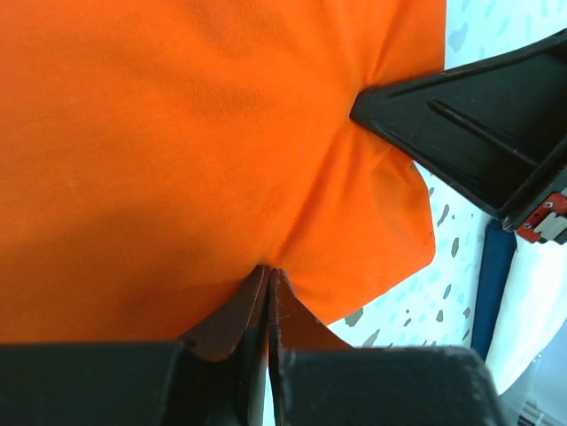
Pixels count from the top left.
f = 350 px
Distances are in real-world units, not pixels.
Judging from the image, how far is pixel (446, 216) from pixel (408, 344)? About 116 millimetres
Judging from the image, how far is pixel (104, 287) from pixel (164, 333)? About 27 millimetres
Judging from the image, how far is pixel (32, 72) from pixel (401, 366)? About 100 millimetres
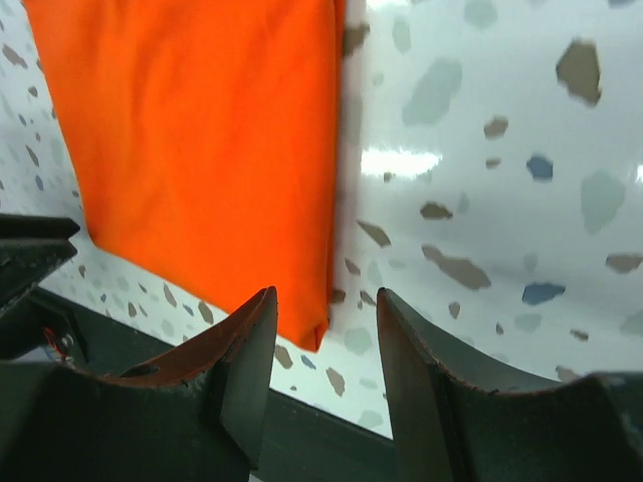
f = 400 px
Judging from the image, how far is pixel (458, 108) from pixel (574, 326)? About 94 millimetres
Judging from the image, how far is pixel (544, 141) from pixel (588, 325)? About 72 millimetres
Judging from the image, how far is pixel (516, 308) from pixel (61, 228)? About 324 millimetres
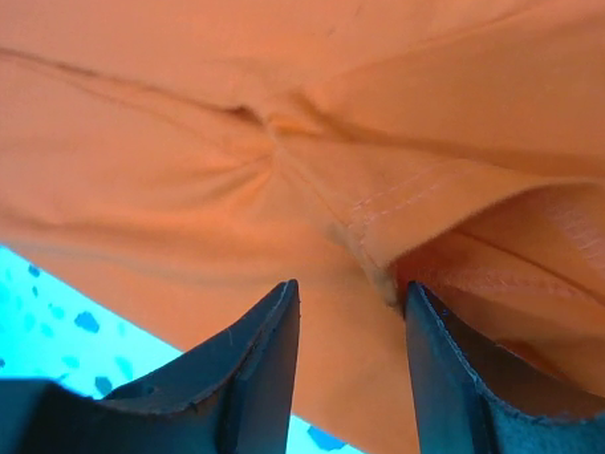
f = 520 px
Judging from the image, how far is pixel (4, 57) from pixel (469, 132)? About 246 millimetres
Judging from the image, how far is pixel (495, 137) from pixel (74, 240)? About 210 millimetres
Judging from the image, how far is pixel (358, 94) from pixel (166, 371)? About 102 millimetres
